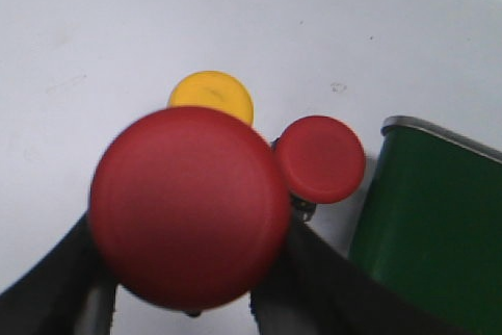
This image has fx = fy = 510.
### Moving straight at a fixed speed, which of the large red button near (x=191, y=210) or the yellow button near (x=216, y=91) would take the camera fewer seconds to touch?
Options: the yellow button | the large red button
the large red button

### If a second camera were placed far out along the first camera's view direction, facing back at it, which object would it see as more distant, the yellow button near (x=216, y=91) or the large red button near (x=191, y=210)?
Options: the yellow button | the large red button
the large red button

